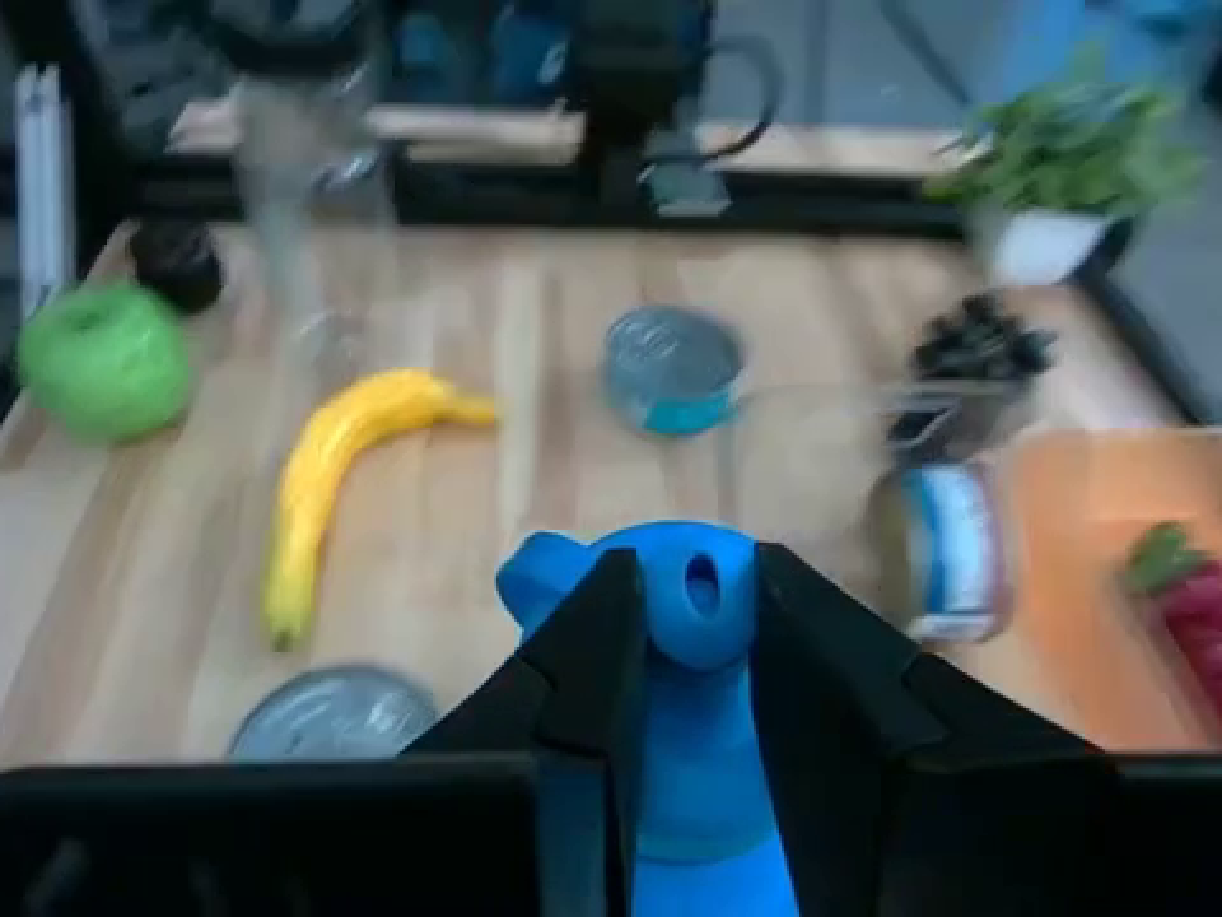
(1) I'm wondering whether the tin can at [673, 360] is less wide than 5 cm.
Solution: Nope.
(2) Using depth, how far is the tin can at [673, 360] from the banana at [395, 403]? Use a full sentence.
Solution: The segment joining the tin can at [673, 360] and the banana at [395, 403] has a length of 16 cm.
(3) What's the camera's distance to the banana? Use a full sentence.
Solution: The z-distance from the camera to the banana is 46 cm.
